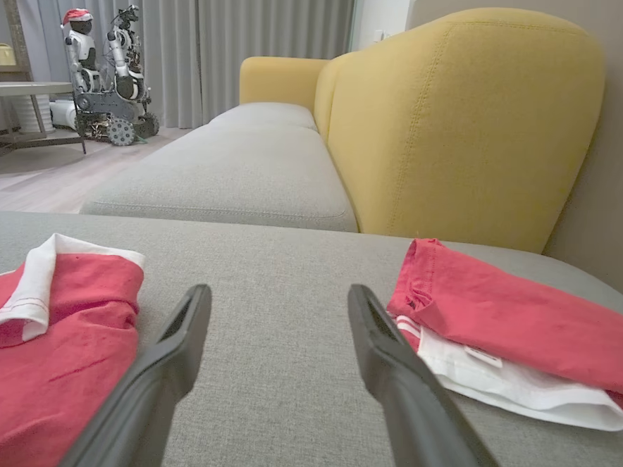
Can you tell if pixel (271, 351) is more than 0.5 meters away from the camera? nope
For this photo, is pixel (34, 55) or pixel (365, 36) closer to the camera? pixel (365, 36)
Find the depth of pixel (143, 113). approx. 2.92 meters
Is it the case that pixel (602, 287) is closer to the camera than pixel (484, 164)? yep
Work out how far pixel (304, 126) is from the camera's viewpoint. approx. 1.72 meters
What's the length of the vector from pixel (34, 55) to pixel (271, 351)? approx. 4.19 meters
